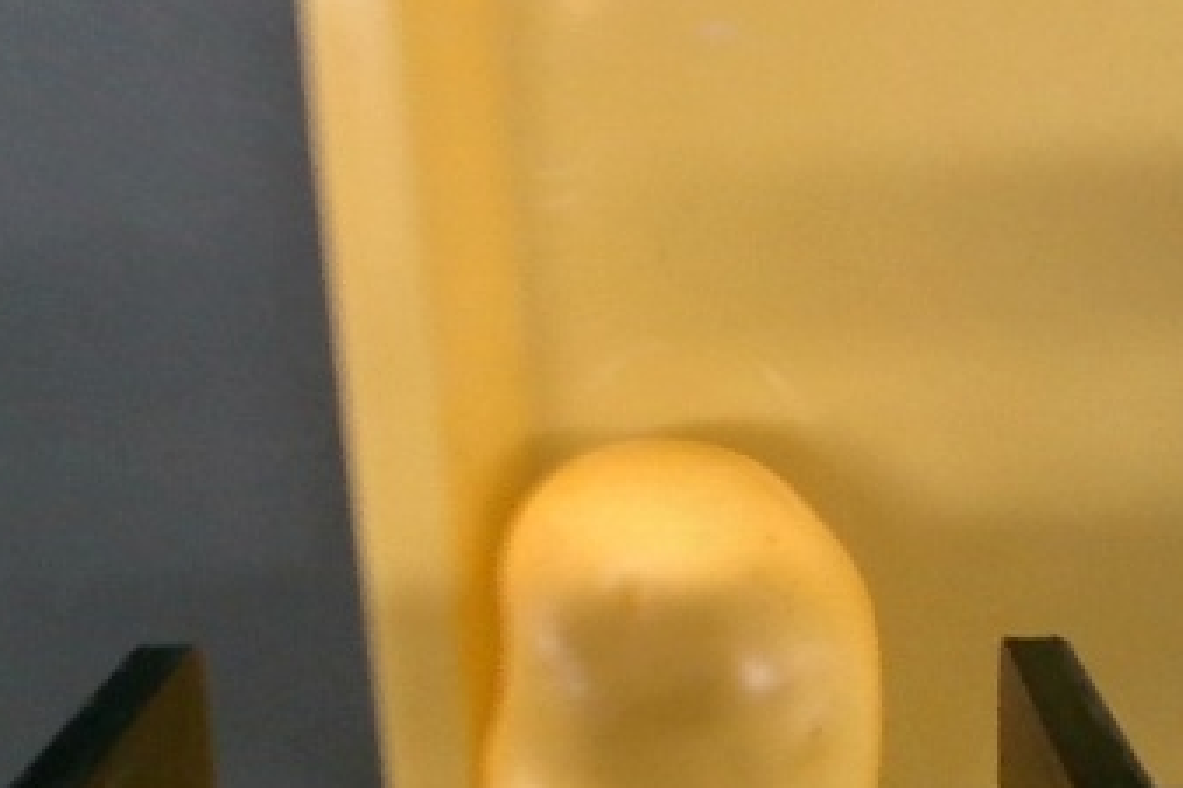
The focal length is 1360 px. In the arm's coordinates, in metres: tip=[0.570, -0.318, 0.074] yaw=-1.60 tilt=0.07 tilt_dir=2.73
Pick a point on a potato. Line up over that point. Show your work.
Potato: pixel (684, 716)
Going straight down, the gripper lands at: (630, 599)
Gap right in the picture ≈ 0.007 m
Gap up in the picture ≈ -0.017 m
Picture right, in the arm's axes = (cos(yaw), sin(yaw)) = (cos(-1.60), sin(-1.60)) = (-0.029, -1.000)
Picture up, in the arm's axes = (-sin(yaw), cos(yaw)) = (1.000, -0.029)
Move = gap right × picture right + gap up × picture up = 0.007 × (-0.029, -1.000) + (-0.017) × (1.000, -0.029) = (-0.017, -0.007) m
Target = tip + move = (0.570, -0.318) + (-0.017, -0.007) = (0.553, -0.325) m
Distance to move = √((-0.017)² + (-0.007)²) = 0.018 m
Lined up before moving (within 0.02 m)? 0.018 < 0.02, so yes
